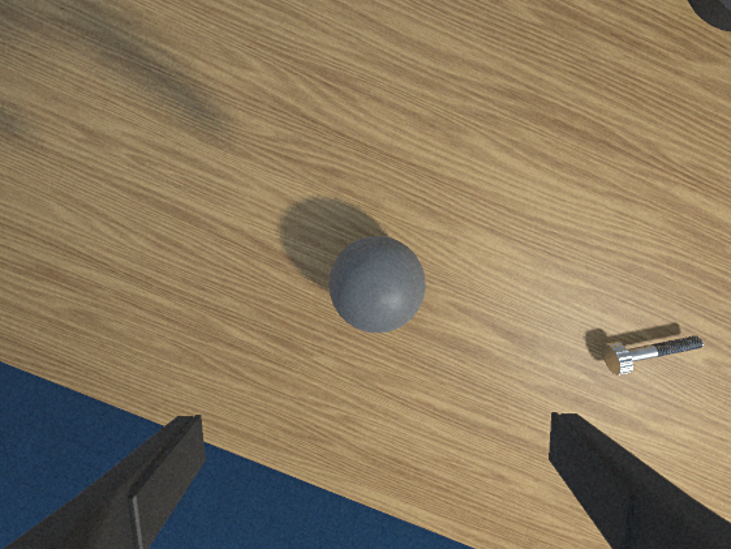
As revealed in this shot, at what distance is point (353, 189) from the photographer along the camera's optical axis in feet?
0.899

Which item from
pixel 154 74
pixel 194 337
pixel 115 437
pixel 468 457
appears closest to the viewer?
pixel 154 74

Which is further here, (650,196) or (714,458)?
(714,458)

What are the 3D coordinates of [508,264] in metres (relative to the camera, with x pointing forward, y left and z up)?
(0.285, -0.109, 0.008)

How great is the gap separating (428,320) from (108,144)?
27.8 cm

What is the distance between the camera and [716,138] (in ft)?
0.852

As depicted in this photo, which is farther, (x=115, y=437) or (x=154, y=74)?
(x=115, y=437)

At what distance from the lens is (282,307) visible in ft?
0.979

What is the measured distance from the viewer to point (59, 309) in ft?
0.998

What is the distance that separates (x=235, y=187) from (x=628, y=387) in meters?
0.351

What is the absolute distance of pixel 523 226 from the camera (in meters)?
0.278

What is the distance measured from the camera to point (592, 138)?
26.1 centimetres

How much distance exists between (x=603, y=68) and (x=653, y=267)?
0.487 feet

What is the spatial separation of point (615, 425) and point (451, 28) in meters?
0.335

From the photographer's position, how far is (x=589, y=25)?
0.244 metres

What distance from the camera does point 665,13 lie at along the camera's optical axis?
0.793ft

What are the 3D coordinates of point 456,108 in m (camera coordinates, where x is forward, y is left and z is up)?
(0.259, -0.063, 0.117)
